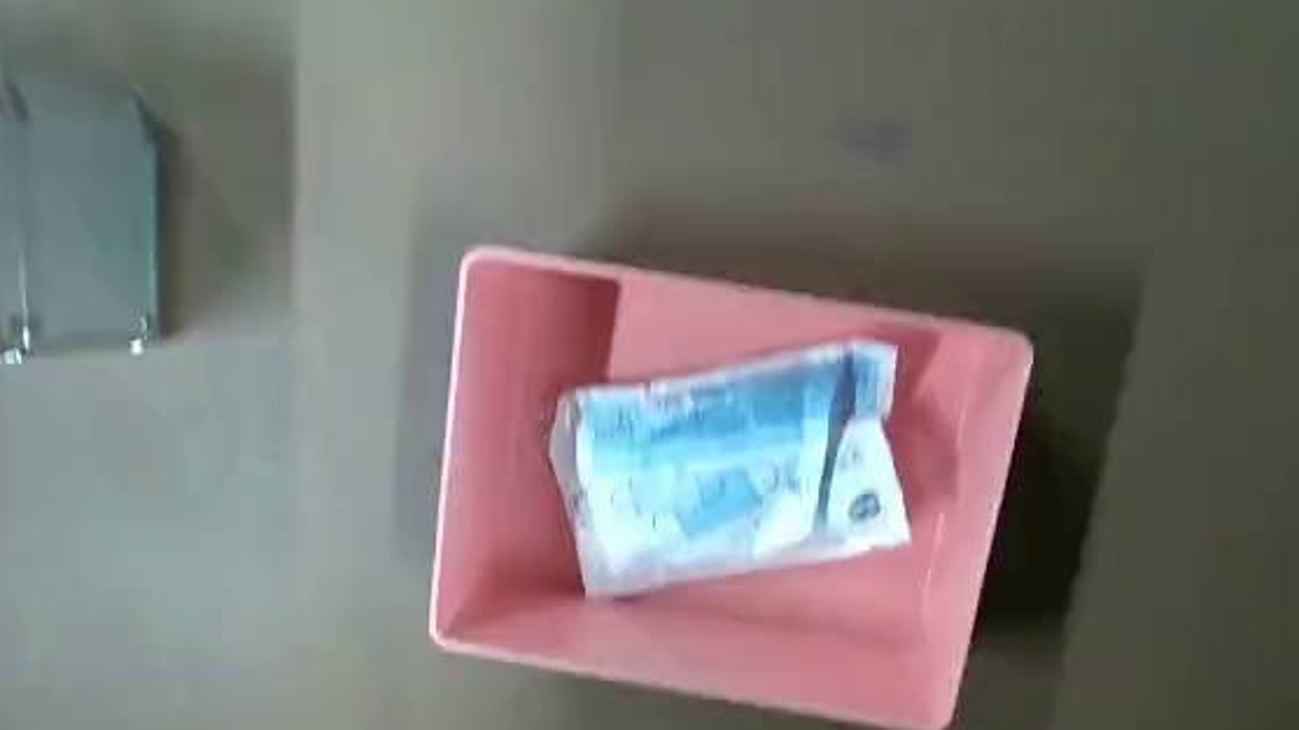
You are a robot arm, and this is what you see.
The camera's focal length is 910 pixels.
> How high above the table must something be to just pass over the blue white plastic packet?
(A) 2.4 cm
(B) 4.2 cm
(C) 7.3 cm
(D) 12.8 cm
(B) 4.2 cm
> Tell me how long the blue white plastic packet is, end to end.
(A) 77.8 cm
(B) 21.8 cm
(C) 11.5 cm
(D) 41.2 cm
(B) 21.8 cm
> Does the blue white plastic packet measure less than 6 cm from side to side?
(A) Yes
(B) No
(B) No
